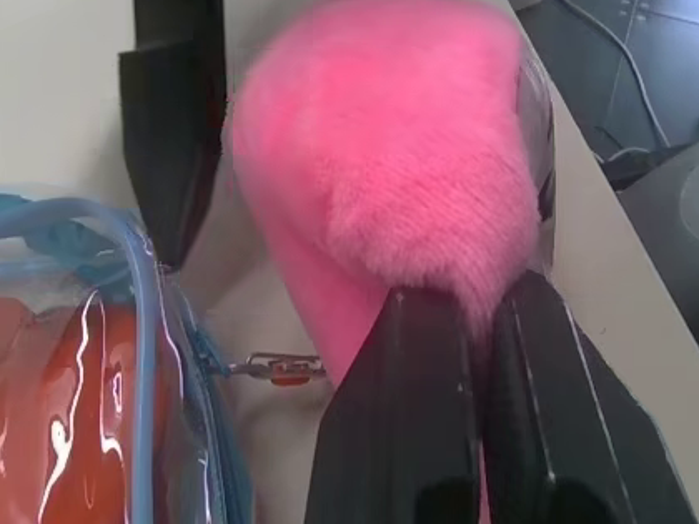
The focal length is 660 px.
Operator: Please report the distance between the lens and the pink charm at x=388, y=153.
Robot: roughly 3.4 inches
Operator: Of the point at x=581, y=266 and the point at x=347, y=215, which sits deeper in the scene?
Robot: the point at x=581, y=266
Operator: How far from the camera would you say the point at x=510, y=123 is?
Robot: roughly 3.6 inches
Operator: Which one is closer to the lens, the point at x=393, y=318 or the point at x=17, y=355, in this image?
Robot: the point at x=393, y=318
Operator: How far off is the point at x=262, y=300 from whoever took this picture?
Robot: roughly 7.1 inches
